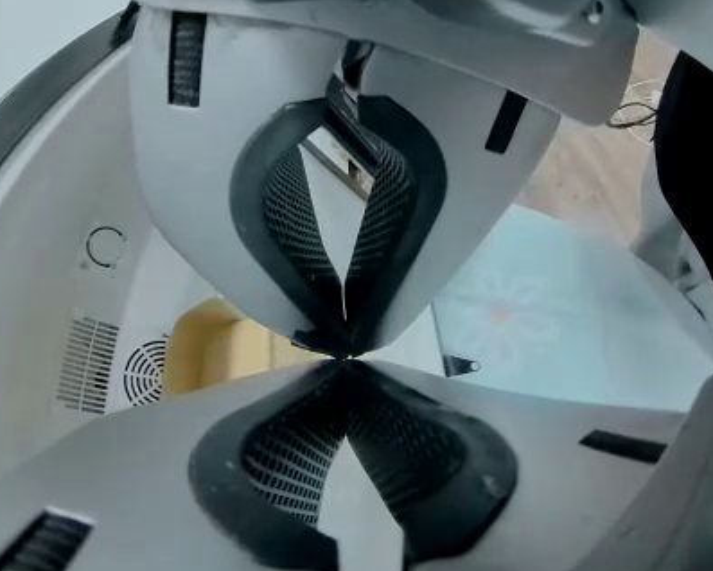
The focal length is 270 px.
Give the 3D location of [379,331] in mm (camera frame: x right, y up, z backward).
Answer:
(10, -19, -114)

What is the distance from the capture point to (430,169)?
0.230 ft

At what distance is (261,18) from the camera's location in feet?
0.126

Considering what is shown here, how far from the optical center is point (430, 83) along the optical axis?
5.3 centimetres

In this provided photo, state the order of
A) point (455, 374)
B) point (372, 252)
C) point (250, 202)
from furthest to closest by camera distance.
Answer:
point (455, 374), point (372, 252), point (250, 202)

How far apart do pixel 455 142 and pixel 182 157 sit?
0.247ft

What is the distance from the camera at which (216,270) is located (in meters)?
0.084

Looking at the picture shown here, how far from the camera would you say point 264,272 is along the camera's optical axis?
0.286 ft

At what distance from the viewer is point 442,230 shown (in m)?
0.084

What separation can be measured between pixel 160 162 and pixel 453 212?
8.8 centimetres

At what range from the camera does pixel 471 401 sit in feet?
0.192

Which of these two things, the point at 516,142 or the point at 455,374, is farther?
the point at 455,374

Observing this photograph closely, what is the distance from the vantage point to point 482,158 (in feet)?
0.224

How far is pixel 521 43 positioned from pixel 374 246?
0.258ft

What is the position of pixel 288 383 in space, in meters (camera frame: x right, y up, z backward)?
(-0.020, -0.030, -0.081)

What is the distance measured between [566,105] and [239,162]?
0.092m

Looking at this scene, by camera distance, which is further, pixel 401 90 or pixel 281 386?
pixel 281 386

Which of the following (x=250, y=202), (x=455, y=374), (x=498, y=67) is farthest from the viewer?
(x=455, y=374)

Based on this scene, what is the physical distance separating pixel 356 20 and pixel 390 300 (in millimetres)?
89

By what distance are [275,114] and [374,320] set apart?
8.2 cm

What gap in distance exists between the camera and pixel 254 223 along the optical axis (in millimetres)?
77

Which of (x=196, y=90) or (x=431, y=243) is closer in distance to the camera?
(x=196, y=90)

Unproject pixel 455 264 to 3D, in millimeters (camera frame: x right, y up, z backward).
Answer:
(36, 7, -96)
